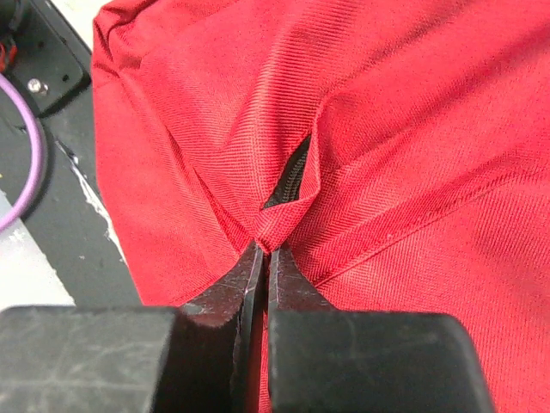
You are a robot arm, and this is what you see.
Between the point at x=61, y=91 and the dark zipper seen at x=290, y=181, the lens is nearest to the dark zipper seen at x=290, y=181.
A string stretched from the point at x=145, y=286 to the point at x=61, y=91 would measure 0.174 meters.
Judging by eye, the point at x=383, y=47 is 0.129 meters from the camera.
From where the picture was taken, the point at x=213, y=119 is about 0.151 meters away.
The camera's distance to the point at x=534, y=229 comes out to 0.128 meters.
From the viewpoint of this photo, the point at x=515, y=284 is 0.131 meters away.
